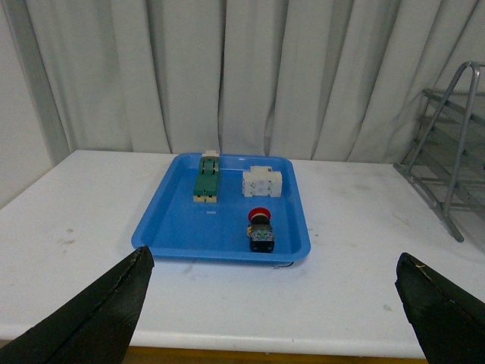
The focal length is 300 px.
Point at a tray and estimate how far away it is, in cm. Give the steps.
Pixel: (179, 227)
Edges: (149, 203), (303, 212)
Span in pixels = sqrt((303 - 149)^2 + (212 - 203)^2) = 154 px
Physical span ≈ 26.2 cm
Depth = focal length * physical span / span in pixels = 300 * 26.2 / 154 = 51.0 cm
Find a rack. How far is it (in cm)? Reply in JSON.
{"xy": [458, 155], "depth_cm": 51.4}
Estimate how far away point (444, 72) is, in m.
0.615
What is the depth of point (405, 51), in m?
0.580
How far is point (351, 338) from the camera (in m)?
0.354
